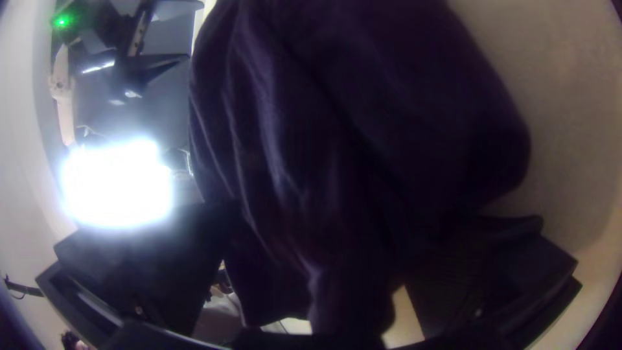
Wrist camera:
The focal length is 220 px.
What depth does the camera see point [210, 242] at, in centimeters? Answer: 6.3 centimeters.
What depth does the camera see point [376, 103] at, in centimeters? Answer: 6.6 centimeters.
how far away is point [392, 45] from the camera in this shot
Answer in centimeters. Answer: 6.0 centimeters.
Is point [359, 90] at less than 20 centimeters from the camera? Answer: Yes.
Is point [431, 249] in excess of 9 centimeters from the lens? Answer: No.
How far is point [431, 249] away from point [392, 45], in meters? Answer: 0.070 meters.
